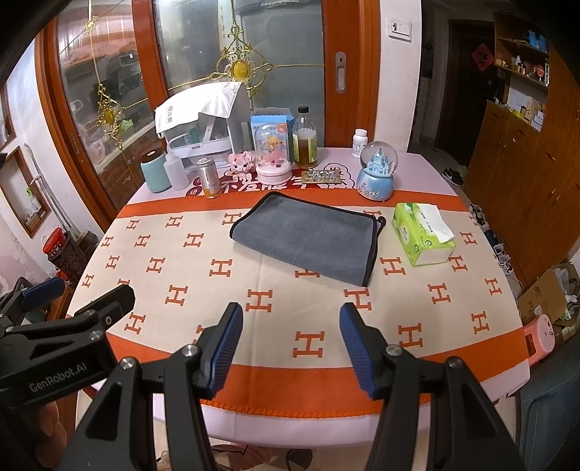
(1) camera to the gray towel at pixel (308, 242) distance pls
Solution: approx. 454mm
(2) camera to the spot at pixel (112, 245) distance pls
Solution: approx. 506mm
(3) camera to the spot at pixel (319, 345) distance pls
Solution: approx. 325mm
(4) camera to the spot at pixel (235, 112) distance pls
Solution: approx. 605mm
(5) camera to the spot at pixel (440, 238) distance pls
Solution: approx. 365mm
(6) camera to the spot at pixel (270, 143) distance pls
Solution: approx. 640mm
